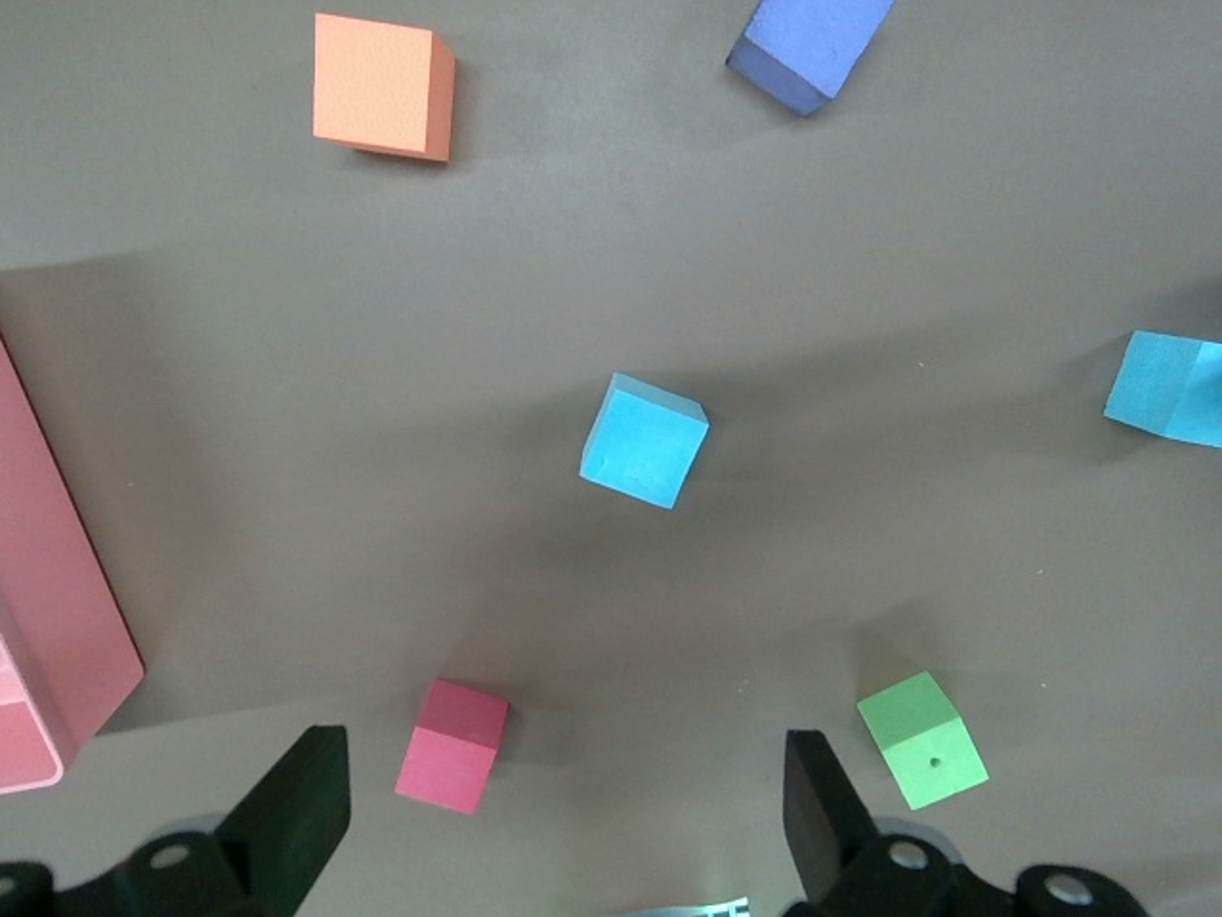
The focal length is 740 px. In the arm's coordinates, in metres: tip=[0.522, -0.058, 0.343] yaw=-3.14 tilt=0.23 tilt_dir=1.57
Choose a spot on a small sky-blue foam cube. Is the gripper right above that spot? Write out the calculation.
Small sky-blue foam cube: at (642, 444)
Going straight down, the gripper lands at: (600, 412)
Offset right in the image ≈ 0.025 m
Offset up in the image ≈ -0.016 m
Image right, in the arm's axes = (cos(yaw), sin(yaw)) = (cos(-3.14), sin(-3.14)) = (-1.000, -0.002)
Image up, in the arm's axes = (-sin(yaw), cos(yaw)) = (0.002, -1.000)
Move = offset right · image right + offset up · image up = 0.025 · (-1.000, -0.002) + (-0.016) · (0.002, -1.000) = (-0.025, 0.016) m
Target = tip + move = (0.522, -0.058) + (-0.025, 0.016) = (0.497, -0.042) m
Length of the move = √((-0.025)² + 0.016²) = 0.030 m
Lined up (within 0.02 m)? 0.030 ≥ 0.02, so no
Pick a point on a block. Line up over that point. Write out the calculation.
Block: at (384, 75)
Going straight down, the gripper lands at: (600, 412)
Offset right in the image ≈ -0.109 m
Offset up in the image ≈ 0.187 m
Image right, in the arm's axes = (cos(yaw), sin(yaw)) = (cos(-3.14), sin(-3.14)) = (-1.000, -0.002)
Image up, in the arm's axes = (-sin(yaw), cos(yaw)) = (0.002, -1.000)
Move = offset right · image right + offset up · image up = -0.109 · (-1.000, -0.002) + 0.187 · (0.002, -1.000) = (0.109, -0.187) m
Target = tip + move = (0.522, -0.058) + (0.109, -0.187) = (0.631, -0.245) m
Length of the move = √(0.109² + (-0.187)²) = 0.216 m
Lined up before the move (within 0.02 m)? 0.216 ≥ 0.02, so no
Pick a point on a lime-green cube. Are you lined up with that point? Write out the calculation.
Lime-green cube: at (919, 730)
Going straight down, the gripper lands at: (600, 412)
Offset right in the image ≈ 0.220 m
Offset up in the image ≈ -0.230 m
Image right, in the arm's axes = (cos(yaw), sin(yaw)) = (cos(-3.14), sin(-3.14)) = (-1.000, -0.002)
Image up, in the arm's axes = (-sin(yaw), cos(yaw)) = (0.002, -1.000)
Move = offset right · image right + offset up · image up = 0.220 · (-1.000, -0.002) + (-0.230) · (0.002, -1.000) = (-0.220, 0.230) m
Target = tip + move = (0.522, -0.058) + (-0.220, 0.230) = (0.302, 0.172) m
Length of the move = √((-0.220)² + 0.230²) = 0.318 m
Lined up (within 0.02 m)? 0.318 ≥ 0.02, so no
